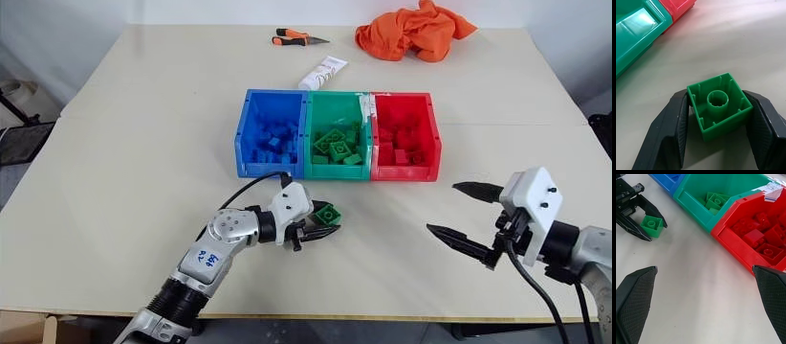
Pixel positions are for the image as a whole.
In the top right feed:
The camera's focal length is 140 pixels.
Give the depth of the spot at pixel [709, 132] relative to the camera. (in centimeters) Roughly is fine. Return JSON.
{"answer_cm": 8}
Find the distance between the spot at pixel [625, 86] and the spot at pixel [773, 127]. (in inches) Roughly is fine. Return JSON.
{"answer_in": 5}
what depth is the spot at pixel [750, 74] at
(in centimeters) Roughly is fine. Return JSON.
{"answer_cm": 12}
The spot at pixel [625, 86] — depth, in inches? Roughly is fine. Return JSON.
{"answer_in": 5}
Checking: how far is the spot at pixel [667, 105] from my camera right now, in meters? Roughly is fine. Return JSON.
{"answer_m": 0.07}
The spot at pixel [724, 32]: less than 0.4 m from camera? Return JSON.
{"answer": true}
